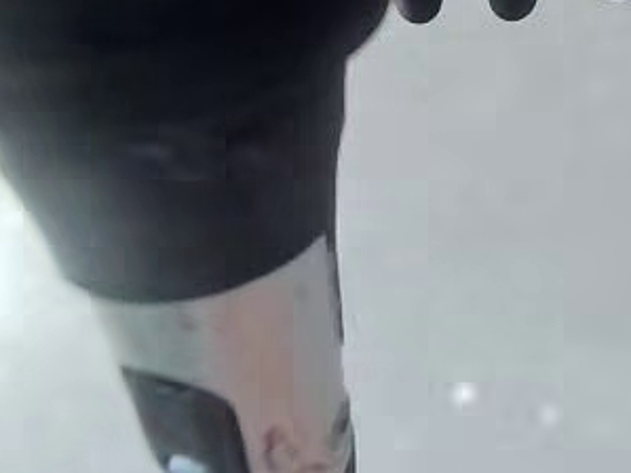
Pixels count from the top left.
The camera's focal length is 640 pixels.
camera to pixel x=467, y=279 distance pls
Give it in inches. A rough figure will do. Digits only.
11
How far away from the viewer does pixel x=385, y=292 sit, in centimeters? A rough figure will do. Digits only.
30
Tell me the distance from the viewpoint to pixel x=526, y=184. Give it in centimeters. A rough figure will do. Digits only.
27
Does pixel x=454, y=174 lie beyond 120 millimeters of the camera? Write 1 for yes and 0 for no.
1
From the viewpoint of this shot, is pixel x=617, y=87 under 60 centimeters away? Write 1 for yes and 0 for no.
1
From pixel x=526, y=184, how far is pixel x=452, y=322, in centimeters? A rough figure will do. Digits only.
7
